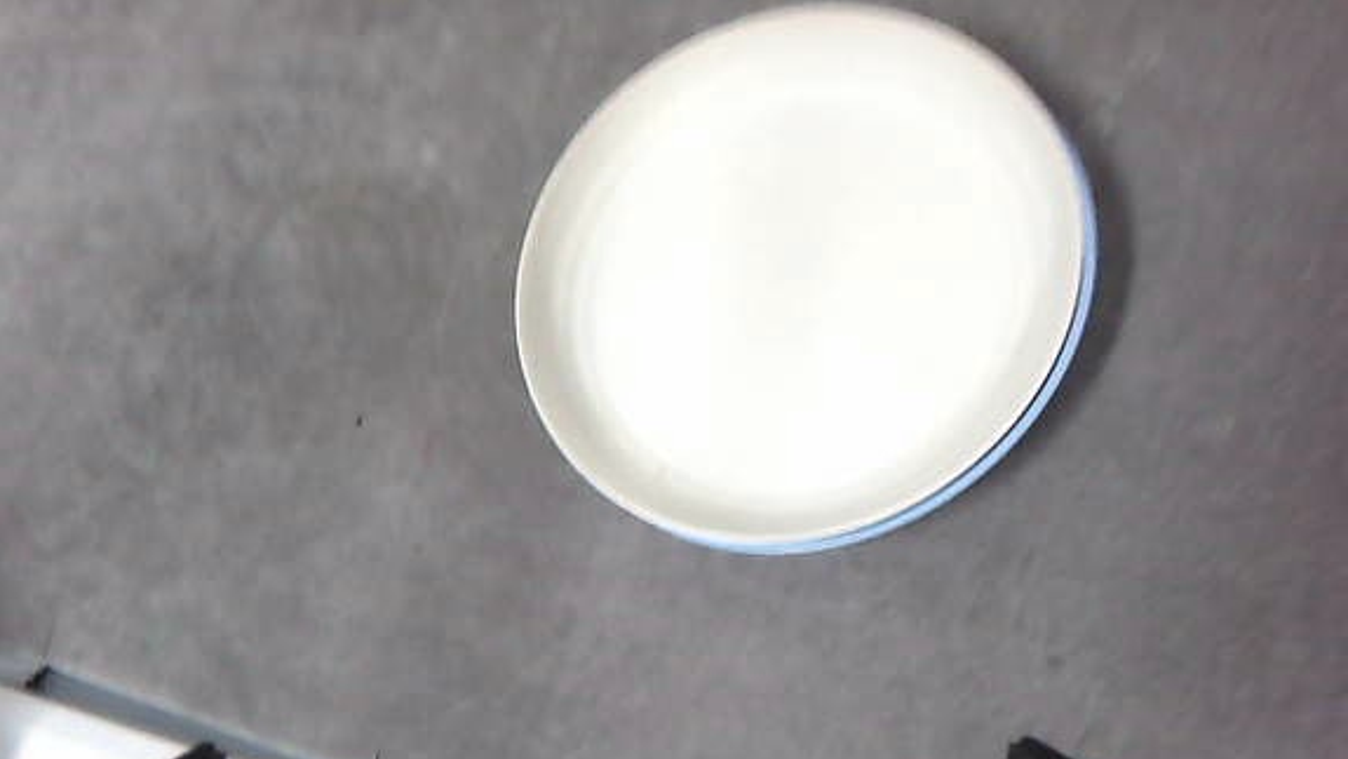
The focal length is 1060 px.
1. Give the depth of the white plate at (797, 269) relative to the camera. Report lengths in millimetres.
405 mm
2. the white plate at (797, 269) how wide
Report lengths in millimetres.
204 mm
